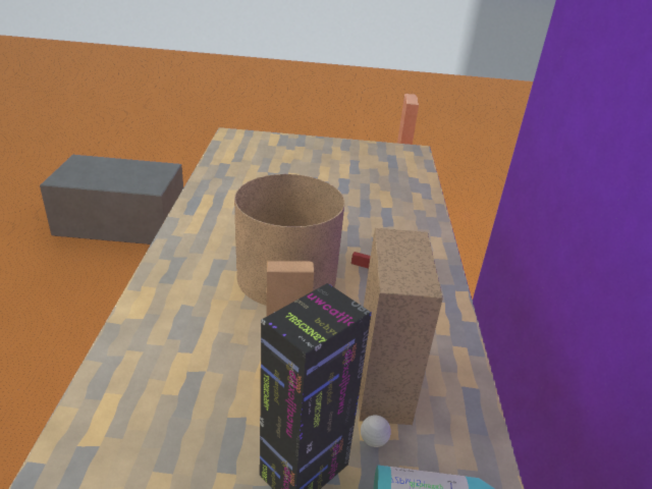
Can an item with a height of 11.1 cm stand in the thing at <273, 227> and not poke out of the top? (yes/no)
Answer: yes
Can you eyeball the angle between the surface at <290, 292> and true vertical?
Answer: about 0°
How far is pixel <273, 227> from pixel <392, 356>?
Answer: about 29.0 cm
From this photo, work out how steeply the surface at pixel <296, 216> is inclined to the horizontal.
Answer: about 89°
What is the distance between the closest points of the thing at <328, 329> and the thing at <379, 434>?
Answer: about 3.3 cm
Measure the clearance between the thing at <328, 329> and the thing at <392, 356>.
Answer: about 6.1 cm
